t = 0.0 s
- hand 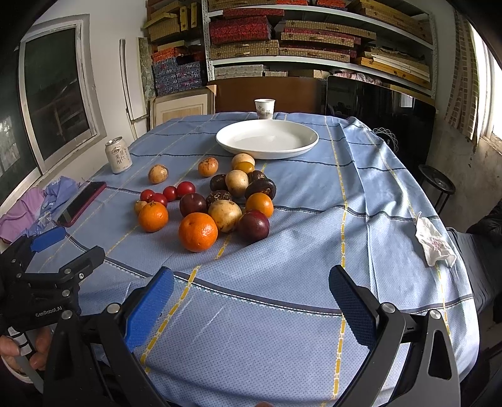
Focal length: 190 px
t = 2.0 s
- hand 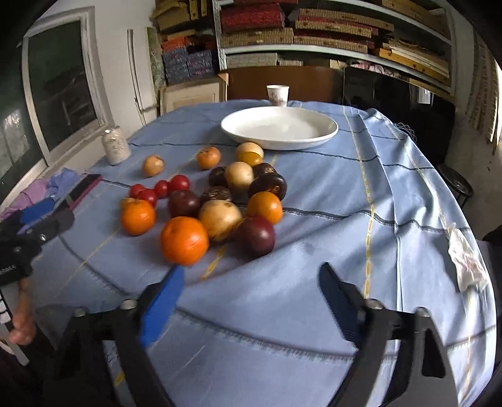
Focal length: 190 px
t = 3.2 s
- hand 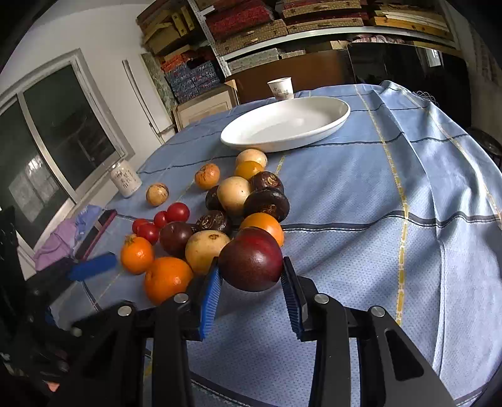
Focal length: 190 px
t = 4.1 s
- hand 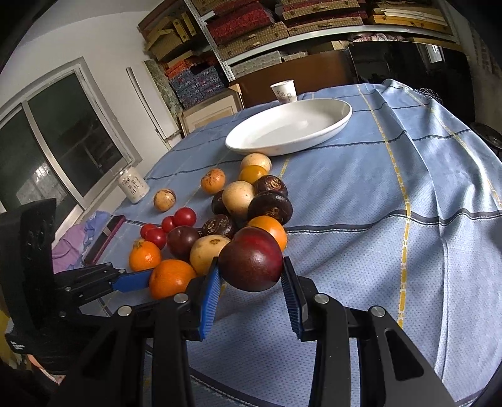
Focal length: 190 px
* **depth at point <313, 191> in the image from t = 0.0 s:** 325 millimeters
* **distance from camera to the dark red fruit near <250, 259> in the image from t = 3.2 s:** 102 millimeters
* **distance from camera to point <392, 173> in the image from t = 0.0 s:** 351 millimeters
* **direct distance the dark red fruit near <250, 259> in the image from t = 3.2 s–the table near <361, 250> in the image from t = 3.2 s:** 90 millimeters
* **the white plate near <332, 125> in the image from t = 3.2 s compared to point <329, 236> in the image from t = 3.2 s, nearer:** Point <329, 236> in the image from t = 3.2 s
